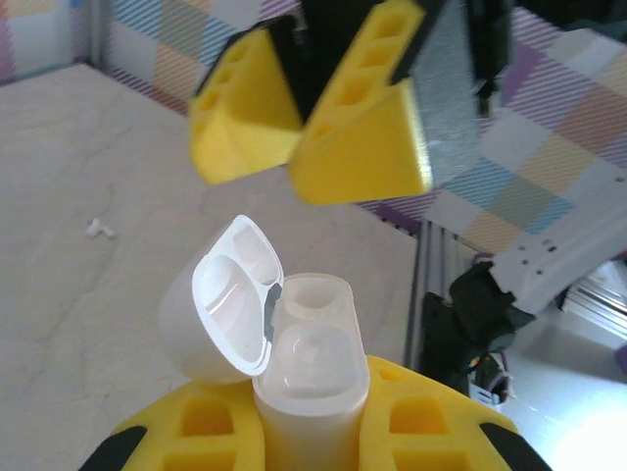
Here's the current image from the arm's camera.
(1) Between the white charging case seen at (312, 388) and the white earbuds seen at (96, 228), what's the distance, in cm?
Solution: 47.8 centimeters
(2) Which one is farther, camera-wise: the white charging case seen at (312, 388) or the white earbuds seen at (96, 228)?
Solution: the white earbuds
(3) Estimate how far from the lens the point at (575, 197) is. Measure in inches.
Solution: 26.9 inches
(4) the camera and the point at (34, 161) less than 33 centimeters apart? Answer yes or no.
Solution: no
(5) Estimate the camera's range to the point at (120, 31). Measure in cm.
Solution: 73.6 centimeters
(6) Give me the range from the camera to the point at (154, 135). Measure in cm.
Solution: 64.1 centimeters
